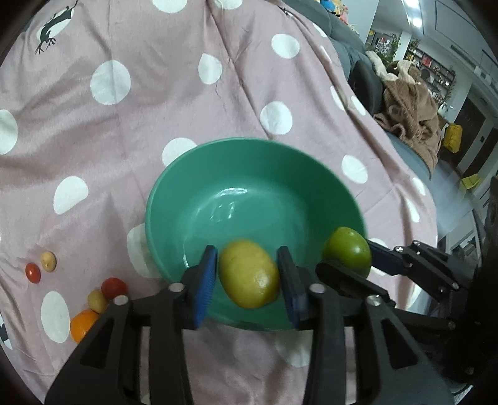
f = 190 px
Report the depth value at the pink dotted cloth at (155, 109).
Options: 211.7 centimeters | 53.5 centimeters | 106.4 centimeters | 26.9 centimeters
26.9 centimeters
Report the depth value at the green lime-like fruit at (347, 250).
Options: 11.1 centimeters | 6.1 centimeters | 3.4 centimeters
11.1 centimeters
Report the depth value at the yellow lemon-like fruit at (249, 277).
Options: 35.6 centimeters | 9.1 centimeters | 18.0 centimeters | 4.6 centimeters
9.1 centimeters
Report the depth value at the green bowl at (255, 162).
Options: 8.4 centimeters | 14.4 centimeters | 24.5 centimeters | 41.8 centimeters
24.5 centimeters
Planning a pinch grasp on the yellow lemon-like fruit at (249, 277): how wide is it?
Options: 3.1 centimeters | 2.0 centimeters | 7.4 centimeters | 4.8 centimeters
3.1 centimeters
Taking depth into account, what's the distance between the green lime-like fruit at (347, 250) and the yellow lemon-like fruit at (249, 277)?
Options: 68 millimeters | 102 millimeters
68 millimeters
